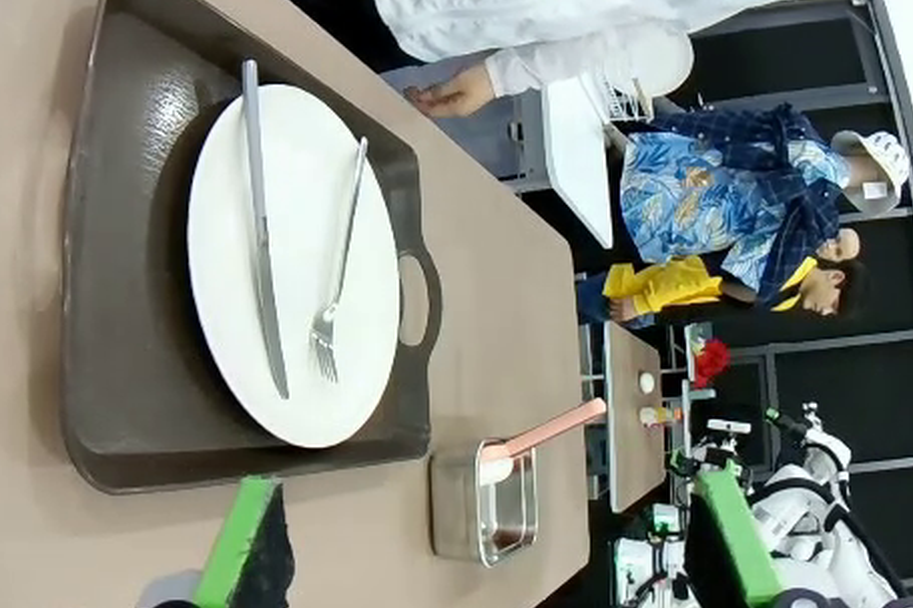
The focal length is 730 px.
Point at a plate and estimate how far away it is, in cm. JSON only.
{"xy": [310, 147], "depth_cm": 52.5}
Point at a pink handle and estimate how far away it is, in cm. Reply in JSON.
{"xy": [488, 454], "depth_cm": 69.7}
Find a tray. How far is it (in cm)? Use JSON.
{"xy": [153, 420], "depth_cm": 37.4}
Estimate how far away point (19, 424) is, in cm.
29.0
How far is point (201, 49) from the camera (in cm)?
43.1
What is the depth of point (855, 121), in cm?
448.7
